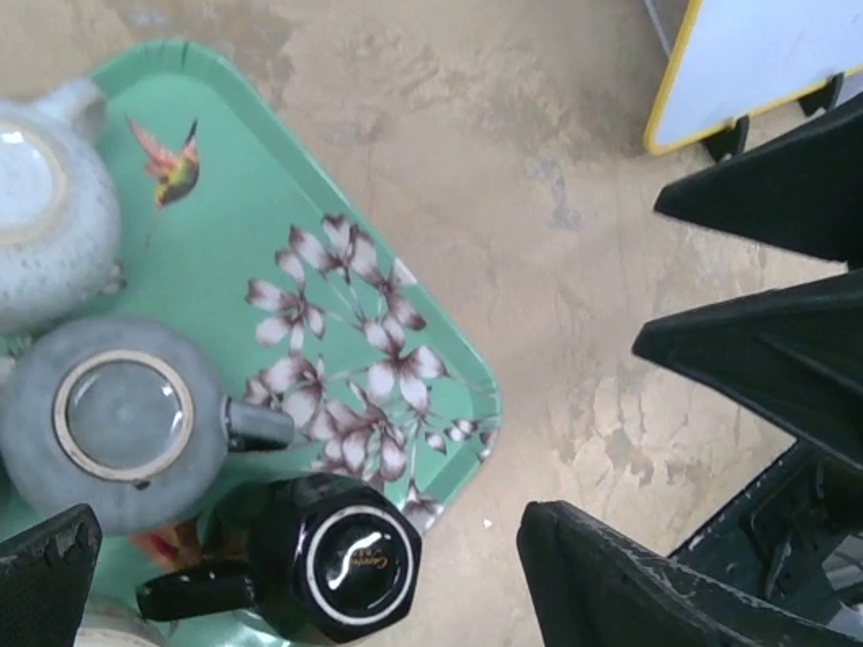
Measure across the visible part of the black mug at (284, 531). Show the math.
Real span ~ 6.2 cm
Edge pixels: (270, 628), (293, 479)
Span in the image = sqrt((293 - 270)**2 + (628 - 479)**2) = 151 px
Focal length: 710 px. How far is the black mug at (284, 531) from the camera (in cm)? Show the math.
Depth = focal length * real span / span in the image = 710 * 6.2 / 151 = 29.2 cm
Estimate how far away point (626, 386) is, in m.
0.507
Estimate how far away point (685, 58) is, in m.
0.468
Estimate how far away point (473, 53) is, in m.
0.498
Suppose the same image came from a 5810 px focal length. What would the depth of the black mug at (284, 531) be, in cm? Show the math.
Depth = focal length * real span / span in the image = 5810 * 6.2 / 151 = 238.6 cm
